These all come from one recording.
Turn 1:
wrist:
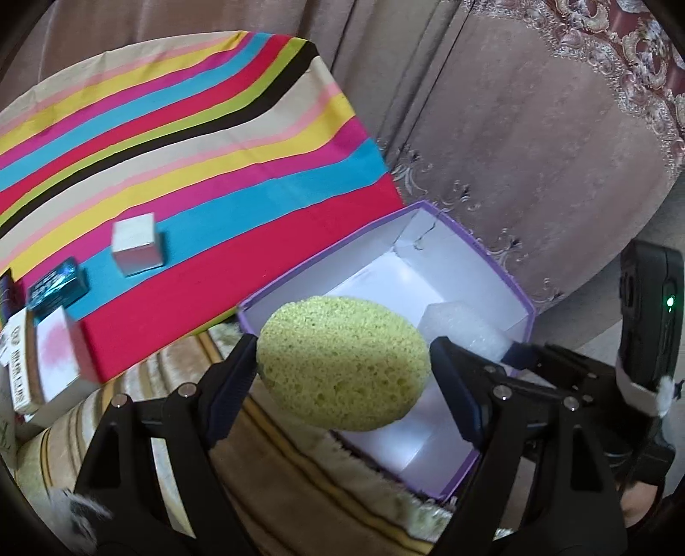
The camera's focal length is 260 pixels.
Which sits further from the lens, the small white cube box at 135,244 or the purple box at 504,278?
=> the purple box
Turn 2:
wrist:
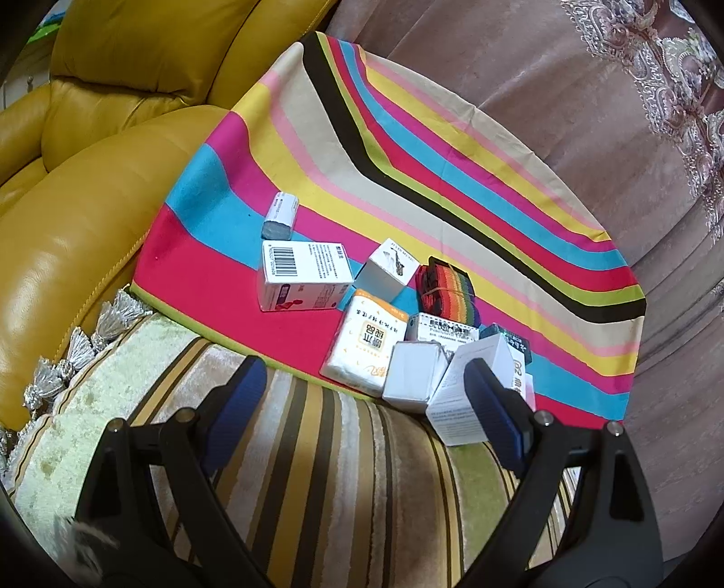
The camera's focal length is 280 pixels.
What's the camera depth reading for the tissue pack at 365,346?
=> 20.1 cm
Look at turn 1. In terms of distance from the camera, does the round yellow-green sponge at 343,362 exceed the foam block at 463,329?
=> nope
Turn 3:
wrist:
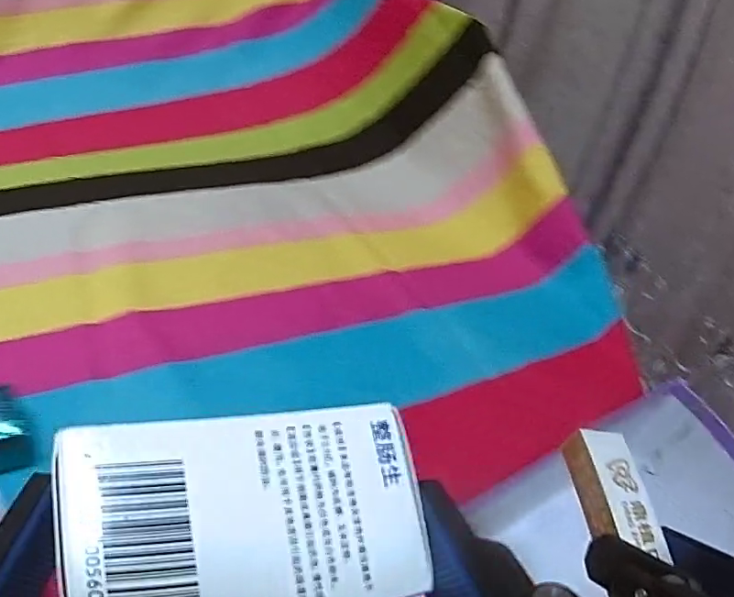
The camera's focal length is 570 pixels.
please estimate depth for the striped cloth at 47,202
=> 36.0 cm
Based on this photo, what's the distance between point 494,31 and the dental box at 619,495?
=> 61.2 cm
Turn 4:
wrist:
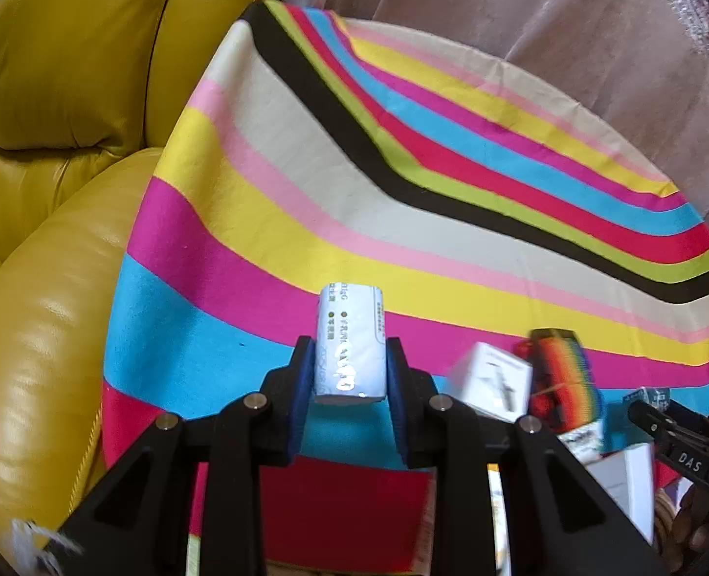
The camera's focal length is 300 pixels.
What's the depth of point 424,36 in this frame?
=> 34.7 cm
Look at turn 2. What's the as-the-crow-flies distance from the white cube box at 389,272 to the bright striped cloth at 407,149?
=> 36.2 cm
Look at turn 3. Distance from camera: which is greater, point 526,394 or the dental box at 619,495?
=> point 526,394
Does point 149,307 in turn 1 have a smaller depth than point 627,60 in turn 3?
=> yep
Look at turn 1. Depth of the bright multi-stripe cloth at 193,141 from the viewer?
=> 32.3 cm
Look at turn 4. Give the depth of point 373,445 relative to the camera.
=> 15.5 cm
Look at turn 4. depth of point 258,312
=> 18.4 cm
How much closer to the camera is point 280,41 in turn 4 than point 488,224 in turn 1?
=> 70.8 cm
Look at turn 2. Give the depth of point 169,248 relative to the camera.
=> 19.5 cm
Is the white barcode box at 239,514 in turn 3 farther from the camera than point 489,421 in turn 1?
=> yep
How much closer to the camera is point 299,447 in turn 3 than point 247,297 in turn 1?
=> 10.3 cm
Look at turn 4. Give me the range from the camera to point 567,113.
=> 38.4 cm
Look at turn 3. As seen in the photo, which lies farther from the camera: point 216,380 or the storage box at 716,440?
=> the storage box at 716,440
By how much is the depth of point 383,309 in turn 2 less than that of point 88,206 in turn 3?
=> 13.9 cm
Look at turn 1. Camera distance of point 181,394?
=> 6.7 cm
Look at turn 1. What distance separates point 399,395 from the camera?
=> 9.6 cm
